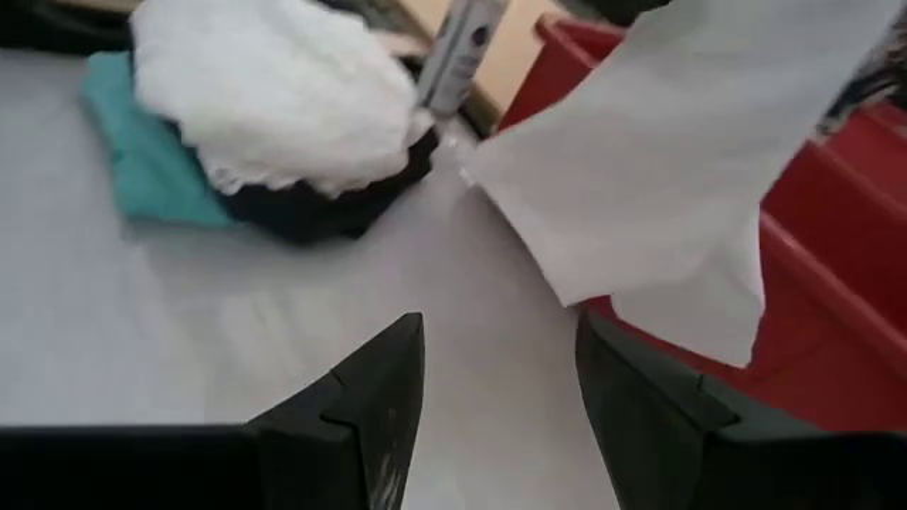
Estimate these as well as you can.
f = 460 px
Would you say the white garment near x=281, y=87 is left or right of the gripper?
left
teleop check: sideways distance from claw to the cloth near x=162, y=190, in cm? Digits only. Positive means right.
-25.3
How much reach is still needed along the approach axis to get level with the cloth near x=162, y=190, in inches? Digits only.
10.6
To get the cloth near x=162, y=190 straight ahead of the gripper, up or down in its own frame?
down
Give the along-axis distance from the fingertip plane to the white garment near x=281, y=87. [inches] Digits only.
12.1
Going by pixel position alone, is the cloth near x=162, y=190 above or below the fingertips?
above
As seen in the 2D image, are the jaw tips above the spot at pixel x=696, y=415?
yes
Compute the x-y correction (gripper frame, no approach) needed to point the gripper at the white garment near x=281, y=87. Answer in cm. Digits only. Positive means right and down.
[-15.8, -5.5]
